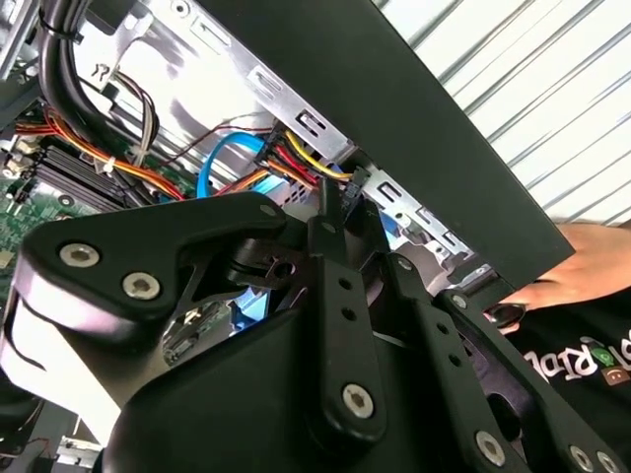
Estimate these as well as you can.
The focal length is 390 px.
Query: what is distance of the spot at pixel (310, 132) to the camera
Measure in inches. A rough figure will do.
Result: 6 inches
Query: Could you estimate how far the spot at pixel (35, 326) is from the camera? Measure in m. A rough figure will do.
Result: 0.07 metres
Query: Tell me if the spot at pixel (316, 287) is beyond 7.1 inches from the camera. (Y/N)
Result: N
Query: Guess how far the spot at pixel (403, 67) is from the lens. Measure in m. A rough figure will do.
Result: 0.13 metres
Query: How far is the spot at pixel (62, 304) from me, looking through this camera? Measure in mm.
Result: 65 millimetres
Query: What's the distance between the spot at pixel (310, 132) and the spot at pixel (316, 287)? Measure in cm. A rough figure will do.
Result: 8 centimetres
